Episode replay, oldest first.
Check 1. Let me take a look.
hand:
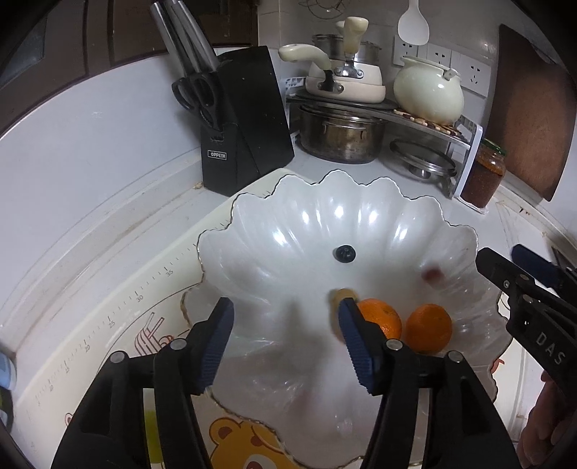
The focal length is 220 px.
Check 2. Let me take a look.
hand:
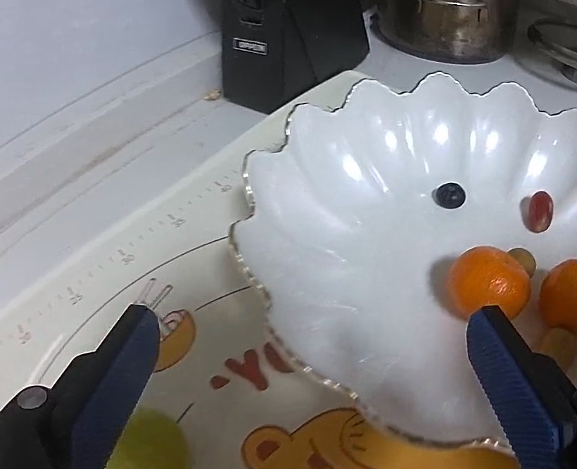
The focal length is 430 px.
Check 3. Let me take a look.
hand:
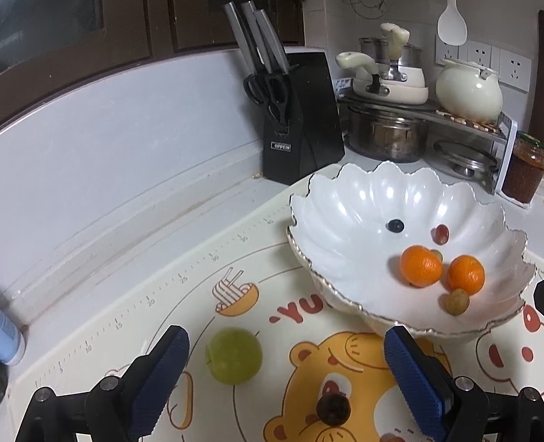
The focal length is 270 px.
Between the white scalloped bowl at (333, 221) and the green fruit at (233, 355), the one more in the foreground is the green fruit.
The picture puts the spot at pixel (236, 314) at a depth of 26 centimeters.
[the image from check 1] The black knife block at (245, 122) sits 27 centimeters from the camera.
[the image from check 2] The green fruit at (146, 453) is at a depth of 17 centimeters.
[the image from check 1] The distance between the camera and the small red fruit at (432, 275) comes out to 21 centimeters.
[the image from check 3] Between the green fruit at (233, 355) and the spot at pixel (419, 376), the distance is 15 centimeters.
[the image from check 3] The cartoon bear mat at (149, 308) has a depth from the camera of 28 centimeters.
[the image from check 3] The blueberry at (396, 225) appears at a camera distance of 33 centimeters.
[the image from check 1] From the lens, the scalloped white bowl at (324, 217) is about 25 centimeters away.
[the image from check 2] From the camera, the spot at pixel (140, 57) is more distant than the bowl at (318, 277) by 13 centimeters.
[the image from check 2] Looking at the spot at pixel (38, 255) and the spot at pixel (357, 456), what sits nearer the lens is the spot at pixel (357, 456).
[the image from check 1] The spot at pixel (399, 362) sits 6 centimeters from the camera.
